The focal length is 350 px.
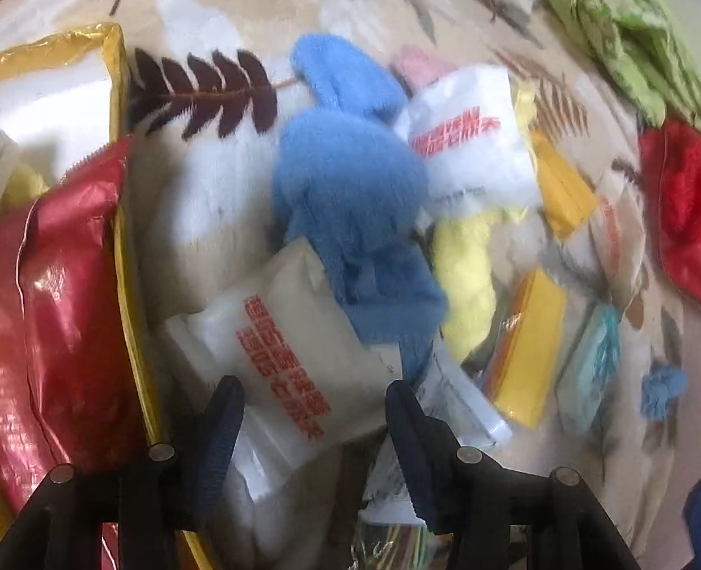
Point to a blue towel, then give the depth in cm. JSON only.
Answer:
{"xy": [351, 200], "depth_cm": 11.0}

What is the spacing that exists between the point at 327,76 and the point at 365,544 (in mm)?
197

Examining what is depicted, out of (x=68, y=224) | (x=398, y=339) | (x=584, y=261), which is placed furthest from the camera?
(x=584, y=261)

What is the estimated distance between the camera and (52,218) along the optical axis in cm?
6.9

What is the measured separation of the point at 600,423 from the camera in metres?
0.205

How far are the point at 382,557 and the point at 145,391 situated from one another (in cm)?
11.7

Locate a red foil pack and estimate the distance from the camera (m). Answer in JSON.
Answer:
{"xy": [51, 325], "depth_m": 0.065}

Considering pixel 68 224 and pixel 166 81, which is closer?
pixel 68 224

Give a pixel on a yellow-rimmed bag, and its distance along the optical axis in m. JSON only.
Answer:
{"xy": [116, 82], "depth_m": 0.090}

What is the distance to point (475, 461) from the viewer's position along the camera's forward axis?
73 mm

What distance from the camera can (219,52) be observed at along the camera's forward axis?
0.145 m

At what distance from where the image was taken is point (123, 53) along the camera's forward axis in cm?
9.5

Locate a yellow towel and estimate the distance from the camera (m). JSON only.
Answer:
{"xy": [464, 280], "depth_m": 0.157}

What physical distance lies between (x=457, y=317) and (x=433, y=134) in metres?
0.085

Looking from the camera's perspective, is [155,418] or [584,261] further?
[584,261]

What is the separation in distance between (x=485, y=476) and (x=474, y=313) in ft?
0.332

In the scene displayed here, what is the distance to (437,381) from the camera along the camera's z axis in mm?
145

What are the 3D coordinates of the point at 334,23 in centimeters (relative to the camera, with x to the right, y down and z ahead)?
(-0.5, -15.9, 16.9)

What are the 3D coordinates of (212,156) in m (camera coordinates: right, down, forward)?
(-0.058, -0.056, 0.134)

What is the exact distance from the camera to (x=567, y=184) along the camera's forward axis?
0.624 ft

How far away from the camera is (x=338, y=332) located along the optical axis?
109mm
